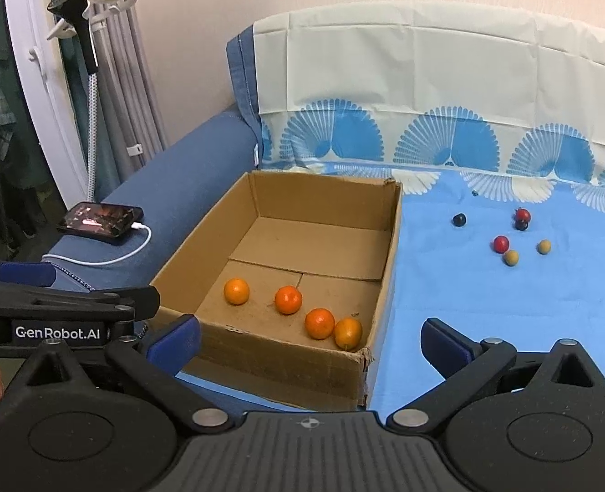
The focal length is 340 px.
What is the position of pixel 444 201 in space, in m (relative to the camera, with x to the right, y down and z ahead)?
(0.309, -0.097, 0.696)

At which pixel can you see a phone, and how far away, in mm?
[101,217], 475 mm

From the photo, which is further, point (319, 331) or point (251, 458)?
point (319, 331)

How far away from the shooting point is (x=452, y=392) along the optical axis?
65 millimetres

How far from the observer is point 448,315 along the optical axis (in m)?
0.47

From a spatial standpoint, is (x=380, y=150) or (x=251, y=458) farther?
(x=380, y=150)

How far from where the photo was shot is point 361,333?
0.41m

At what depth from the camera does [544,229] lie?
57.5cm

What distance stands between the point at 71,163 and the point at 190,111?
49.6cm

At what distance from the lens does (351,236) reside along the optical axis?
604 millimetres

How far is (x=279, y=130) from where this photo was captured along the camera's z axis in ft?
2.74

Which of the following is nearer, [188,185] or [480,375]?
[480,375]

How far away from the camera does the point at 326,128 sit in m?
0.82

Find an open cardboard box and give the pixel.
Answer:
[387, 263]

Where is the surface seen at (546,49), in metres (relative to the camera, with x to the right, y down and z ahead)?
(0.598, -0.481, 0.571)

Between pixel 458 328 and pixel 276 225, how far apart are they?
0.38 metres

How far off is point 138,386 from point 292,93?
83.2 centimetres

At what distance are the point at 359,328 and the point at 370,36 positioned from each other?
2.183 ft

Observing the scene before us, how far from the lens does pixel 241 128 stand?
82.7 cm
